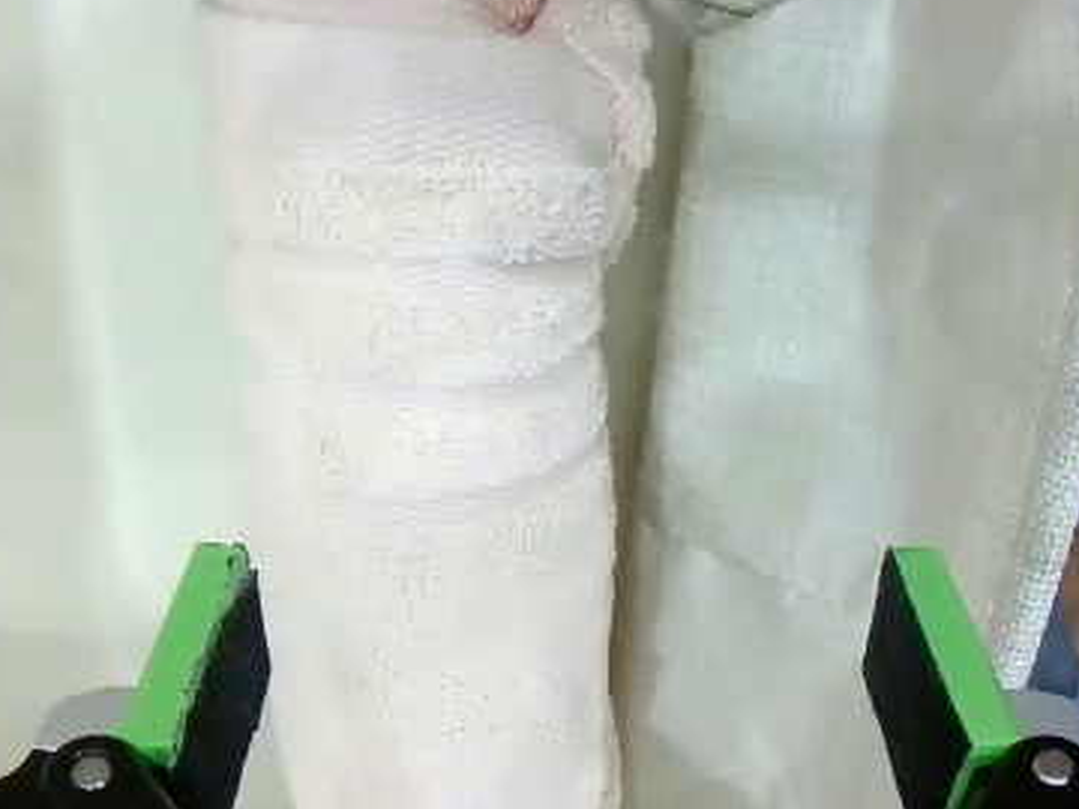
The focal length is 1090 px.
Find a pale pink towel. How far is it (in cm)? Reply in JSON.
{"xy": [427, 471], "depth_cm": 16.6}
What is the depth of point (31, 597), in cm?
23.5
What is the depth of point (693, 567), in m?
0.248
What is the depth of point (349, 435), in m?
0.165
